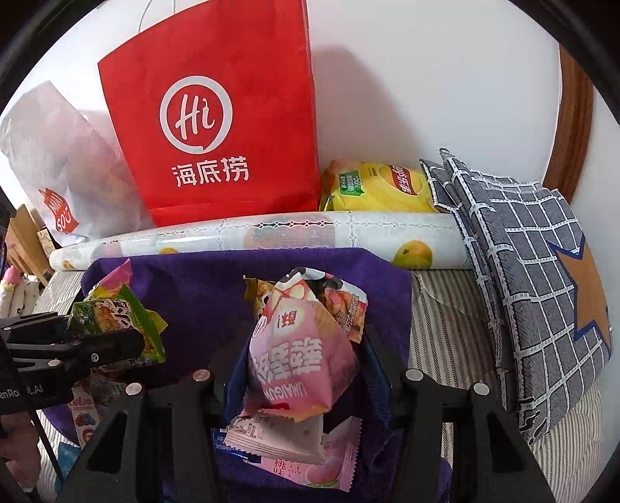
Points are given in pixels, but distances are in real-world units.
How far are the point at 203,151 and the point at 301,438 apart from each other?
0.25 m

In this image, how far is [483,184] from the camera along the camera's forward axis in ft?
0.73

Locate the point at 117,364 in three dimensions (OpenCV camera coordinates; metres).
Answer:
(-0.122, 0.062, 0.108)

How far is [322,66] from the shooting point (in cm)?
22.7

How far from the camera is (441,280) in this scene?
0.727 feet

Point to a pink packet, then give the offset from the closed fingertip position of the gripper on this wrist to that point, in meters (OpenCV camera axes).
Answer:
[302,356], offset (-0.002, -0.006, -0.049)

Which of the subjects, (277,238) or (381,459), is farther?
(277,238)

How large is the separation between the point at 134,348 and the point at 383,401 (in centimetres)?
14.4

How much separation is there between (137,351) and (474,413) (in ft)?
0.57

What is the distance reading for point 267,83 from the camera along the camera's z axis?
151mm

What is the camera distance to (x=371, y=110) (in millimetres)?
267

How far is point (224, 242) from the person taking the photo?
21.5 centimetres

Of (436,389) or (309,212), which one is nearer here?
(436,389)

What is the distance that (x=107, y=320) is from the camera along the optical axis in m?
0.13

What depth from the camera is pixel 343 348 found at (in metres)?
0.09

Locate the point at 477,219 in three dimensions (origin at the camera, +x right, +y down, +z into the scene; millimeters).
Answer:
(149, -43, 166)

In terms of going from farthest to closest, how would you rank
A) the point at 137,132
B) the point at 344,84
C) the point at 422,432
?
the point at 344,84 > the point at 137,132 > the point at 422,432

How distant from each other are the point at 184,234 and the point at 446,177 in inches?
12.31
